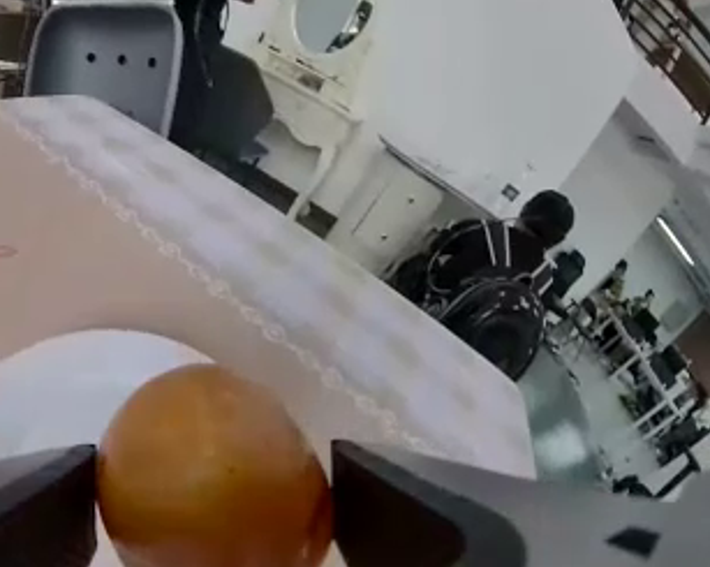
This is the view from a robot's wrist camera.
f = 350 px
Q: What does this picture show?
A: A gripper holds a round orange-brown object above a table with a lace-patterned cloth, in a room with chairs, a white dressing table and people seated in the background.
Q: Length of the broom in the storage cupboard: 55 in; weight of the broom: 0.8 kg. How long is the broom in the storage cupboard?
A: The broom is 55 in long.
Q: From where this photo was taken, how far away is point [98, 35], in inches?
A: 18.3
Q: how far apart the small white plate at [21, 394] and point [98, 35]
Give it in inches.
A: 28.7
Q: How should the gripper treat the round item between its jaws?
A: Hold it gently, without squeezing hard.
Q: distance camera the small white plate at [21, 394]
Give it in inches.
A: 4.1
